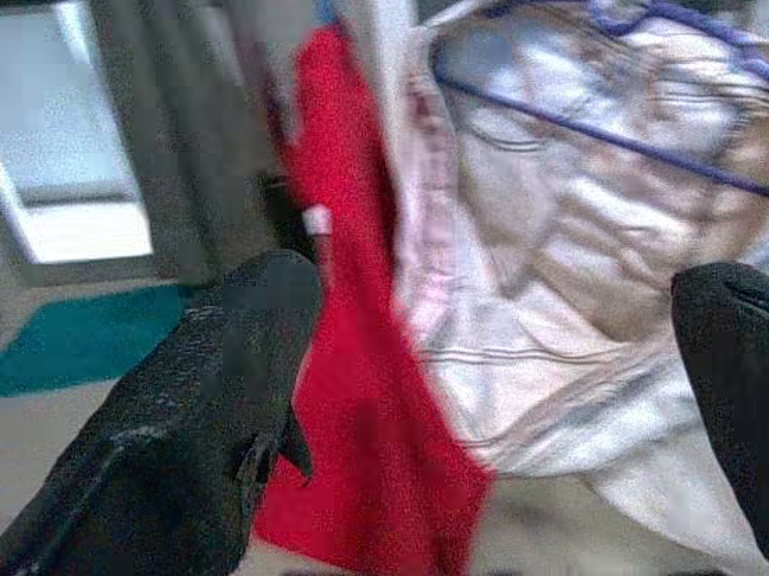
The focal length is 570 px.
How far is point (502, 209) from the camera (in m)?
0.45
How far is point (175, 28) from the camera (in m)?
1.05
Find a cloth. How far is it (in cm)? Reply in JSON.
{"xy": [536, 304], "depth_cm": 45.9}
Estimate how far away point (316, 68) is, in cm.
29.2
